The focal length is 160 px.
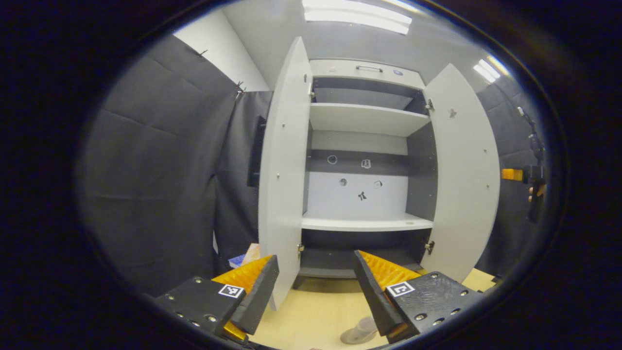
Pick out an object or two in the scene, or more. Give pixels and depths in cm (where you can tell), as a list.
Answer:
- flat wooden tabletop [316,306]
- tall cabinet [364,121]: 60.9 cm
- small translucent greyish bottle [359,331]

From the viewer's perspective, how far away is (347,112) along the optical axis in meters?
0.540

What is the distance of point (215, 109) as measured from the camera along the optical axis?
892mm

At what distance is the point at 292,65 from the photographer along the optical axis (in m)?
0.245

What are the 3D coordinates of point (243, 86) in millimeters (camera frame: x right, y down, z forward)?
(-660, -1011, 1169)

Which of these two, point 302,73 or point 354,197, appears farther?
point 354,197

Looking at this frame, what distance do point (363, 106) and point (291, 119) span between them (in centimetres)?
34.3

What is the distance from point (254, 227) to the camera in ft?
3.033

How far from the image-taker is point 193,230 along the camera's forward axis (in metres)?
0.683

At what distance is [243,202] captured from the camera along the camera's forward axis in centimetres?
92.5

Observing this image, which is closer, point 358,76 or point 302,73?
point 302,73

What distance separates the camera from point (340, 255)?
585 millimetres

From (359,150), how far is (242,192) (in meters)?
0.760

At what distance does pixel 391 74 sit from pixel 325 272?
923 millimetres

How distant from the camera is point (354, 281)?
51.3 centimetres

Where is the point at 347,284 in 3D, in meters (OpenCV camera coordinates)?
(0.151, 0.511, 0.494)

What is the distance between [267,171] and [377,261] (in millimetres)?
186

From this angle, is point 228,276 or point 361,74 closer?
point 228,276
